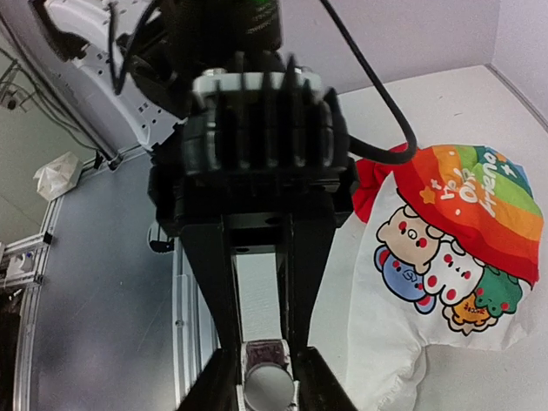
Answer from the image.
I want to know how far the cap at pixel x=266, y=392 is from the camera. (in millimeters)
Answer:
Somewhere near 87 mm.
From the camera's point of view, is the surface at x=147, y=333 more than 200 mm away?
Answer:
Yes
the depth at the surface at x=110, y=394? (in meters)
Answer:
I'd say 0.391 m.
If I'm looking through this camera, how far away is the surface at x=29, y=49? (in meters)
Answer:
Around 0.428 m.
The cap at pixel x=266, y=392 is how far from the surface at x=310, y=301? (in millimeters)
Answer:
About 46 mm, straight-line.
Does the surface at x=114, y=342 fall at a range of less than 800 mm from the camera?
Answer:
Yes
